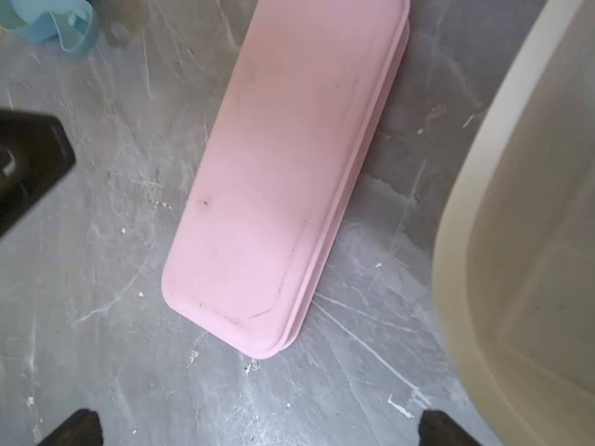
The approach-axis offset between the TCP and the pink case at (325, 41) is 15 cm.
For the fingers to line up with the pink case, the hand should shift 4 cm to the right.
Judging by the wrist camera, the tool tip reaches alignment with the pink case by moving up.
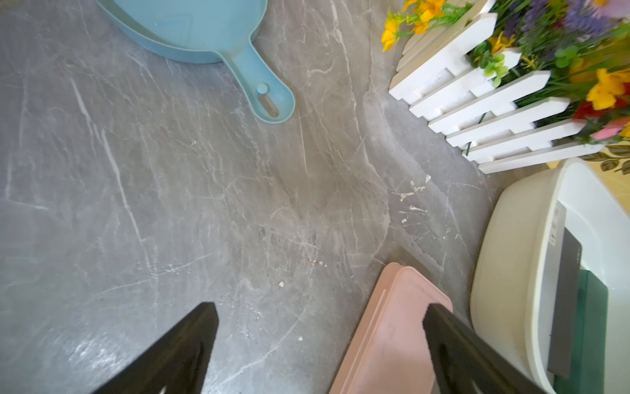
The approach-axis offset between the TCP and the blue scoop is 18 cm.
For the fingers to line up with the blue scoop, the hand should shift 11 cm to the left.
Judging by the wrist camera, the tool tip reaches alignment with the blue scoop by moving up.
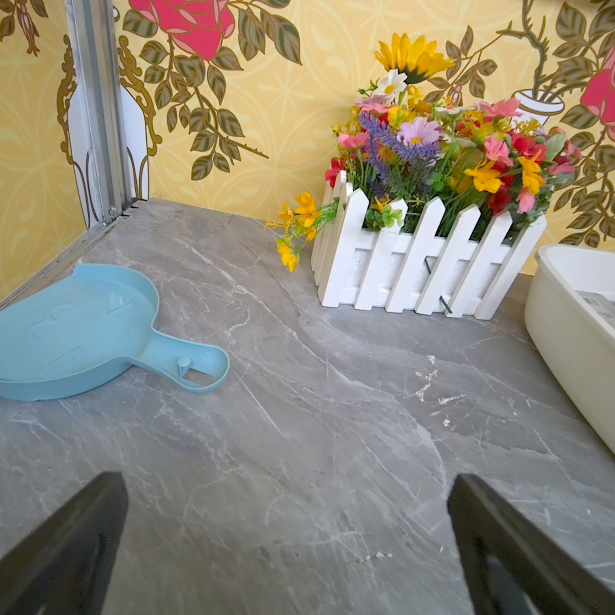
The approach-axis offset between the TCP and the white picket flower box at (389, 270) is 26 cm.
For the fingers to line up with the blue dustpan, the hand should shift 18 cm to the left.
